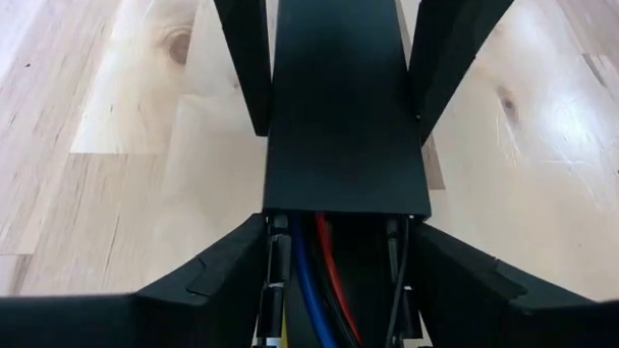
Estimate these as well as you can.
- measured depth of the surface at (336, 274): 11.6 centimetres
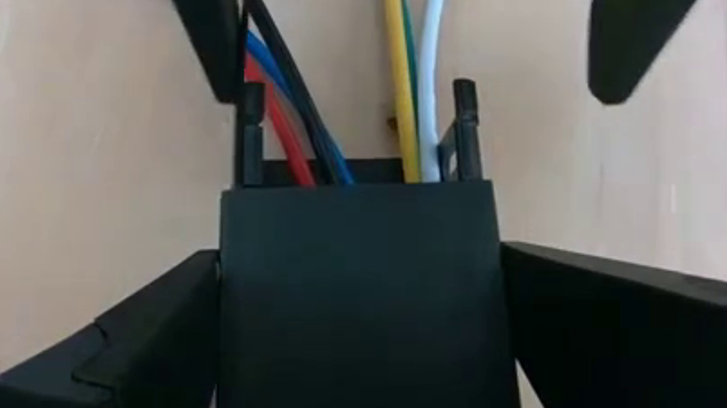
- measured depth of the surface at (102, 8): 17.0 centimetres
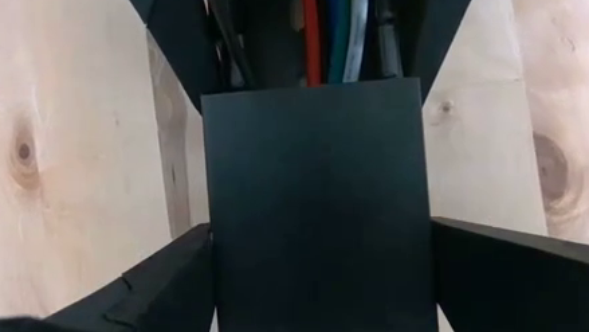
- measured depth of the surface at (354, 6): 10.3 centimetres
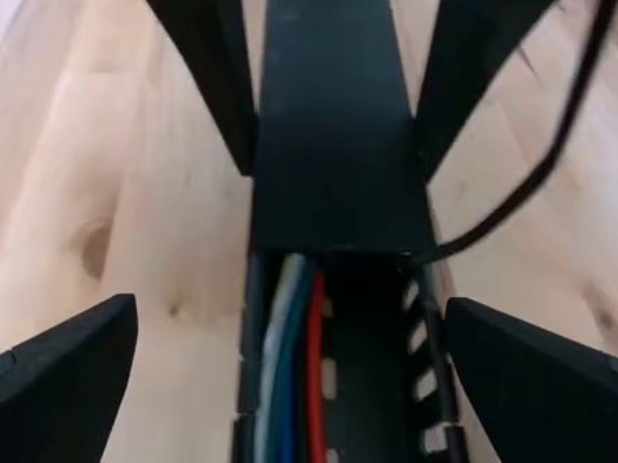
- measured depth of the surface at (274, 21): 16.9 centimetres
